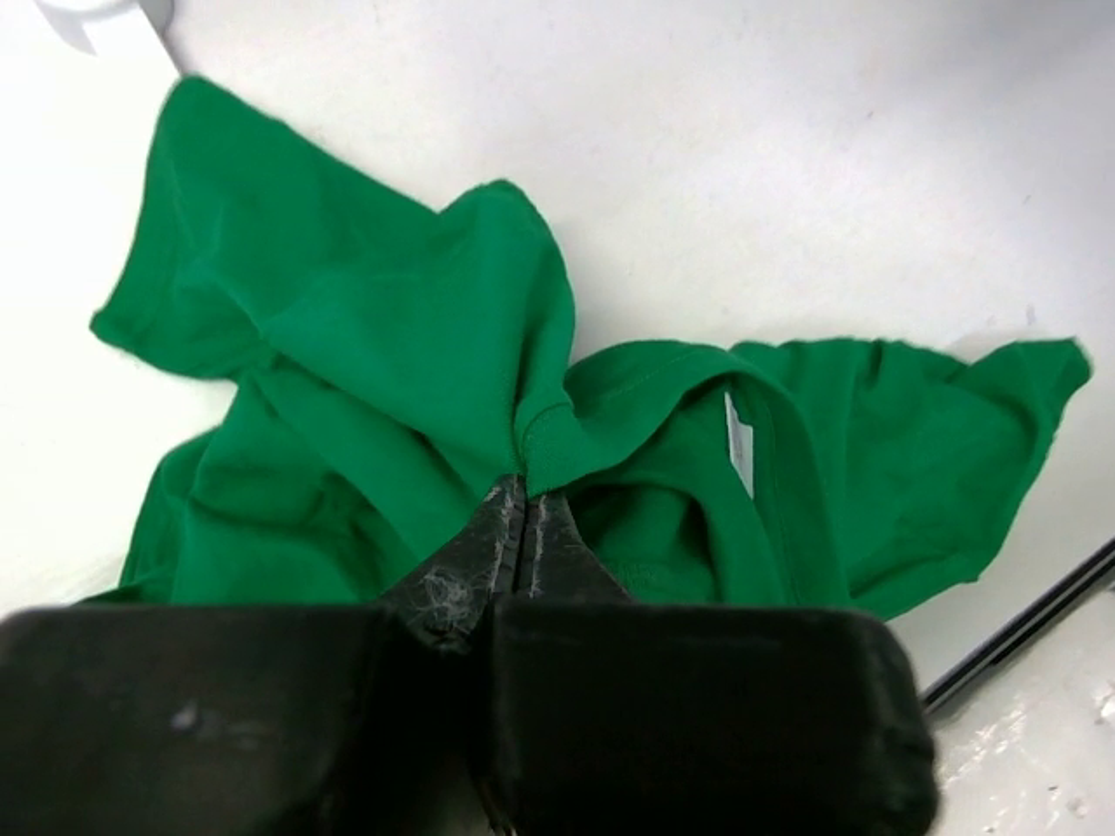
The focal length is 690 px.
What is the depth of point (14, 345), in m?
0.302
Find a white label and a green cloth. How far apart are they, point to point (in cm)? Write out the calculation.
White label: pixel (741, 436), depth ~ 28.8 cm
Green cloth: pixel (392, 335), depth ~ 25.4 cm
Offset in the image plane ~ 14.4 cm
Depth offset = 28.8 - 25.4 = 3.4 cm
Distance = sqrt(offset in the image plane**2 + depth offset**2) = sqrt(14.4**2 + 3.4**2) = 14.8 cm
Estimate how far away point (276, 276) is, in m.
0.278
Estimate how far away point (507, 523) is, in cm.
11.5
